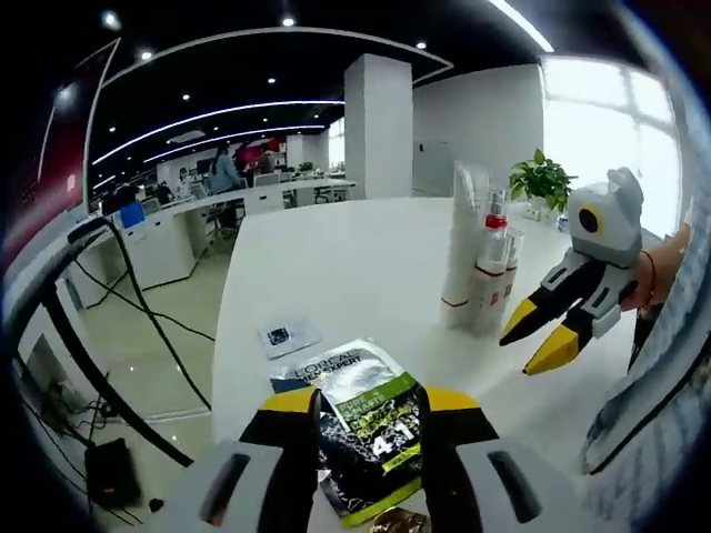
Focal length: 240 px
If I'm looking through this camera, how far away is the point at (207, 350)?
Somewhere near 110.3 cm.
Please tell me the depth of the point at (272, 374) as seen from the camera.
Around 20.2 cm.
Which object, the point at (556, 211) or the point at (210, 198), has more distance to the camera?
That's the point at (210, 198).
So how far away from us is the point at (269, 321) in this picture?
That's 27.5 cm.
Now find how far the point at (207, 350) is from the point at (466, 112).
Roughly 348.1 cm in a straight line.
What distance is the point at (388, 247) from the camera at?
Its depth is about 50.6 cm.
